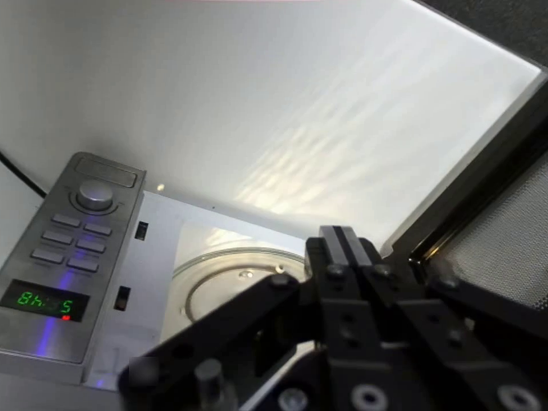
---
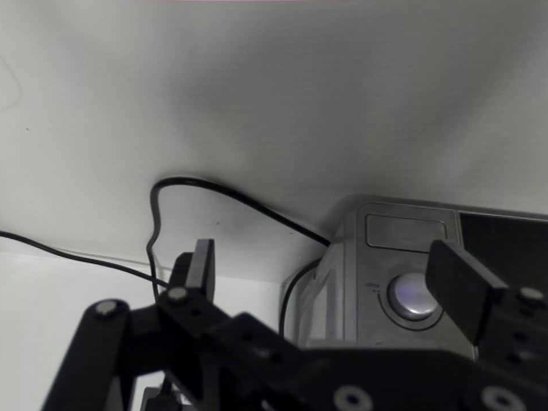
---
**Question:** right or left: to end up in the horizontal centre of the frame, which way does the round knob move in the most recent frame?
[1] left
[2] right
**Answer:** 1

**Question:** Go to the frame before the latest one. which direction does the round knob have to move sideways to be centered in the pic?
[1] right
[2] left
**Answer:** 1

